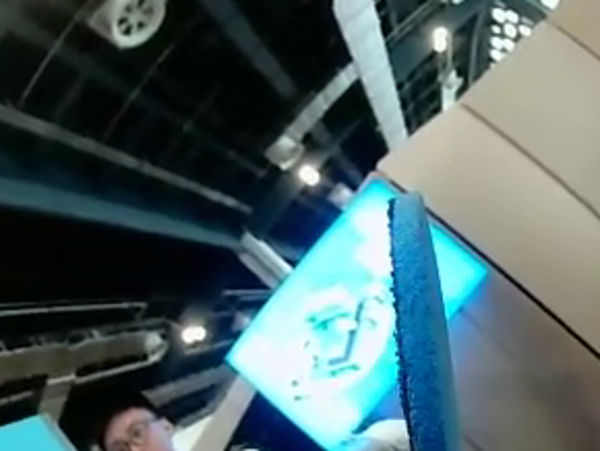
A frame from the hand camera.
Checking pixel (549, 131) against pixel (361, 133), the farther from the camera turns out to be pixel (361, 133).
From the lens, pixel (301, 392) is about 1.77 meters away.
The camera is separated from pixel (400, 1) by 5.60 meters.
The real-world distance between pixel (549, 131) and pixel (127, 96) is approximately 4.44 meters.
Pixel (189, 121) appears at a camera distance of 5.57 meters.
